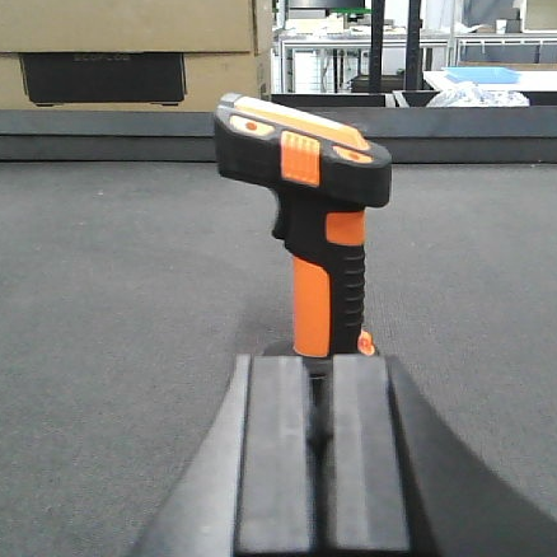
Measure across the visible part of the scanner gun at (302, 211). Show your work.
Real size ≈ 14.7 cm
Opposite edges: (302, 111), (302, 354)
Size in pixels = 354 - 111 = 243 px
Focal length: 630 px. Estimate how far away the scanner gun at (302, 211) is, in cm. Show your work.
Distance from the camera = focal length × real size / size in pixels = 630 × 14.7 / 243 = 38.1 cm
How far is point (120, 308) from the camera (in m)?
0.52
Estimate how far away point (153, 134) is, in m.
0.98
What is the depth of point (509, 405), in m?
0.39
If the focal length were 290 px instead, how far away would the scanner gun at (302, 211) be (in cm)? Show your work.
Distance from the camera = focal length × real size / size in pixels = 290 × 14.7 / 243 = 17.5 cm
